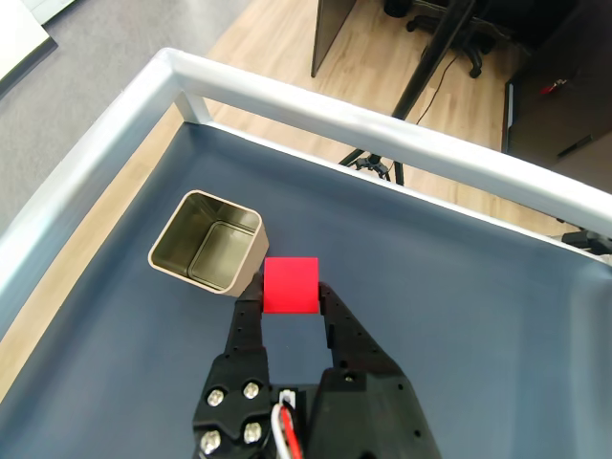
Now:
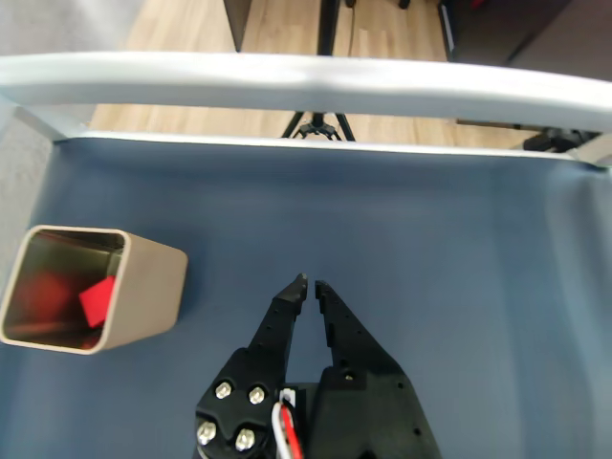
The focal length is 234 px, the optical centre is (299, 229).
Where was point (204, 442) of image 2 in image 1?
on the gripper
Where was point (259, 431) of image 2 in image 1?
on the gripper
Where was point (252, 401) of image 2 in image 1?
on the gripper
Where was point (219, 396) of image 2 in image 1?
on the gripper
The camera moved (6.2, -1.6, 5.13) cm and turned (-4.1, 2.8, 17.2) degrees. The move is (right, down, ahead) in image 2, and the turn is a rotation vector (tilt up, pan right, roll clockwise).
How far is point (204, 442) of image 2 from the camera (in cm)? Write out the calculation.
In image 1: it moves with the camera, so can't triangulate
Estimated depth ≈ 6.6 cm
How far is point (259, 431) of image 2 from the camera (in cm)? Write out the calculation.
In image 1: it moves with the camera, so can't triangulate
Estimated depth ≈ 6.8 cm
